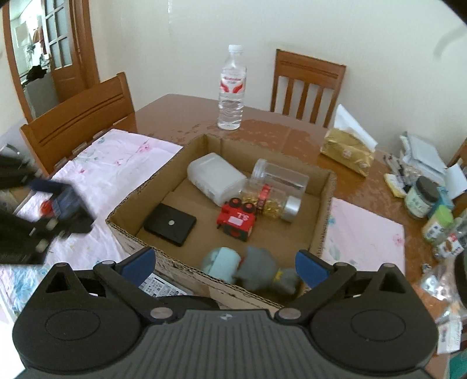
- For my depth test, please say which of the grey plush toy and the white container @ (213, 175) is the farther object.
- the white container
- Quick check: width of the jar @ (271, 201) in inches?
- 1.7 inches
- What gripper opening do I need for the white container @ (213, 175) in inches?
- 2.6 inches
- Okay, the cardboard box @ (169, 187) versus the gold bag: which one's closer to the camera?
- the cardboard box
- the depth at the jar @ (271, 201) in inches?
- 12.2 inches
- Q: distance between the jar @ (271, 201) and the gold bag @ (341, 146) in inches?
- 10.6 inches
